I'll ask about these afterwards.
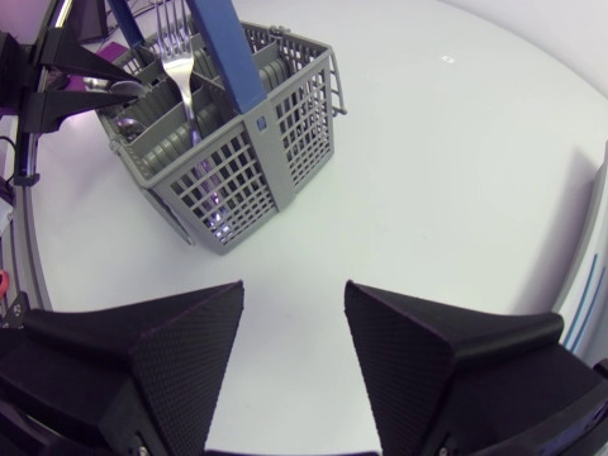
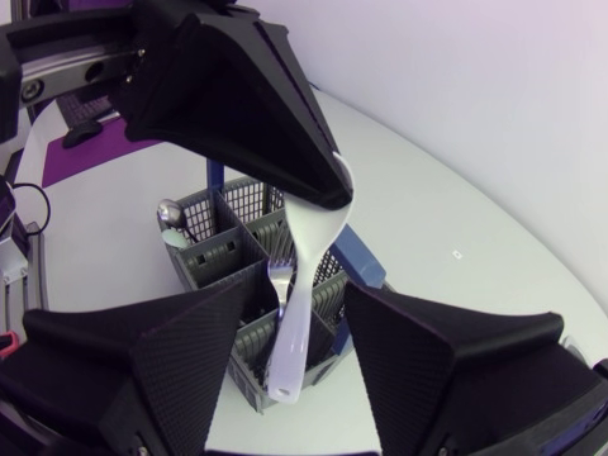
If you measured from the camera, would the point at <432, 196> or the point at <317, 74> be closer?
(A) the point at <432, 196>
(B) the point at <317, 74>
A
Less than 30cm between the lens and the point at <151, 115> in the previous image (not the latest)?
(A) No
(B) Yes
B
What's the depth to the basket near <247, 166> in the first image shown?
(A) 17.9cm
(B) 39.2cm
A
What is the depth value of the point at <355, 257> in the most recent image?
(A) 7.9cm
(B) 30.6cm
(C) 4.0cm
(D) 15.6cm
D
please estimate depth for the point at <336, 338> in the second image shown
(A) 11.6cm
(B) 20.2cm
B
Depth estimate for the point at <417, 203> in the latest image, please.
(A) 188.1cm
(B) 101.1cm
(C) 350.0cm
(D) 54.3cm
D
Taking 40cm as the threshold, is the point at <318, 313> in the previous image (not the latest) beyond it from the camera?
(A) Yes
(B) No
B
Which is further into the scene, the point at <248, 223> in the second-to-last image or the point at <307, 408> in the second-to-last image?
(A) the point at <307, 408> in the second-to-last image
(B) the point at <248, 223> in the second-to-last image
B
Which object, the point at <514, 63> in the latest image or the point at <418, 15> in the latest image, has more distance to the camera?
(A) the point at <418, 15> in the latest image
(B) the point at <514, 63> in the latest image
A
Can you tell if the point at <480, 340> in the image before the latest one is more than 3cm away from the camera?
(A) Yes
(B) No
A
